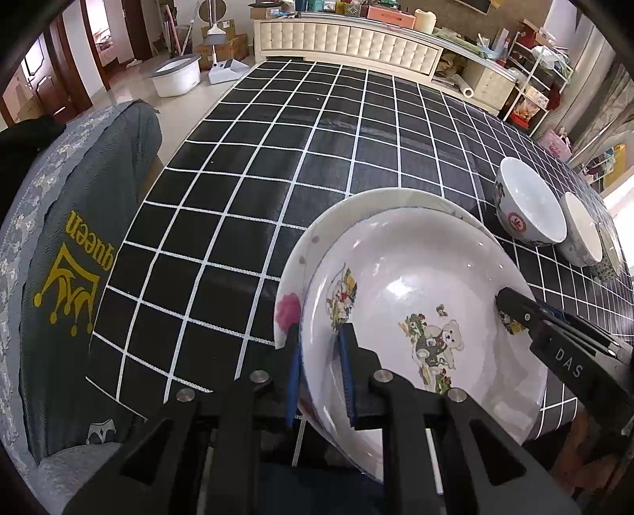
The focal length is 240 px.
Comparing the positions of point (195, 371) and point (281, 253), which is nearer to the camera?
point (195, 371)

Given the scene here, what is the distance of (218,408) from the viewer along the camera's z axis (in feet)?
0.204

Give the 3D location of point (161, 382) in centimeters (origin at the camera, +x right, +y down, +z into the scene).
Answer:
(-11.8, 8.6, 13.6)

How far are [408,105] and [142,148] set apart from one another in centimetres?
51.8

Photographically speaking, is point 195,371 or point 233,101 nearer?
point 195,371

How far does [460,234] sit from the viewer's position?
0.156 meters

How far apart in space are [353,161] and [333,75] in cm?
23.9

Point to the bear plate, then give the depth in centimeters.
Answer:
(428, 301), 15.1 centimeters

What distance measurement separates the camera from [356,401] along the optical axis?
68 millimetres

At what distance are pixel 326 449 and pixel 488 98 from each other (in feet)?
6.463

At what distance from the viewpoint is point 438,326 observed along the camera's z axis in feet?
0.479

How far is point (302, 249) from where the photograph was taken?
0.443ft

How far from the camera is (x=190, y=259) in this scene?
177 millimetres

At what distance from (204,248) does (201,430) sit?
15.2 cm

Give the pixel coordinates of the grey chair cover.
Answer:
(79,254)

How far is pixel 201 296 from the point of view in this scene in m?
0.166

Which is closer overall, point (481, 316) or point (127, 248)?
point (481, 316)

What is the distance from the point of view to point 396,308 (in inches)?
5.77

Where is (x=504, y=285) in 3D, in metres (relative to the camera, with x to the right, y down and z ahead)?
(0.141, 0.015, 0.148)
